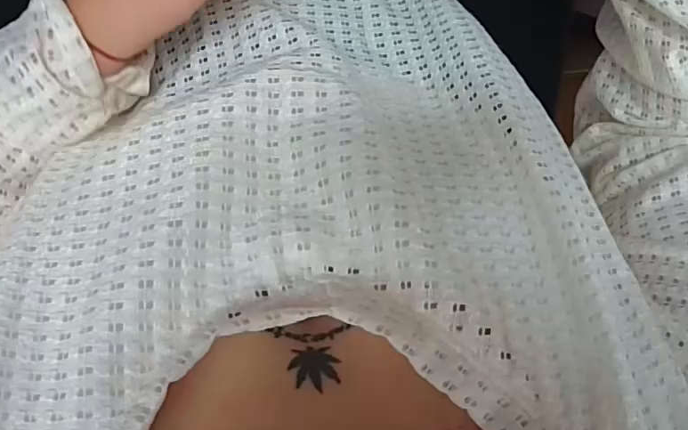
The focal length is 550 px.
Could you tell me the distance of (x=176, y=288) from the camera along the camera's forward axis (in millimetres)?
209

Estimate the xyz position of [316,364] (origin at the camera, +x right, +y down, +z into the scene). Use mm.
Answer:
(-10, 61, 220)

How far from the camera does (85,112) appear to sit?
0.833 ft

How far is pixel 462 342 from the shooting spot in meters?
0.206

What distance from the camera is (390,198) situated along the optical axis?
0.738 feet

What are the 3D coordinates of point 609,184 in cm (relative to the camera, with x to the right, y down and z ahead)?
(17.2, -1.2, 32.9)

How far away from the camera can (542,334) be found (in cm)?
21.5

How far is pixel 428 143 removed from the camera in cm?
27.6

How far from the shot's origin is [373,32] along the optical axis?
1.106ft

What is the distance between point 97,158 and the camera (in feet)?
0.782

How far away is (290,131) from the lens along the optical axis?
0.253m
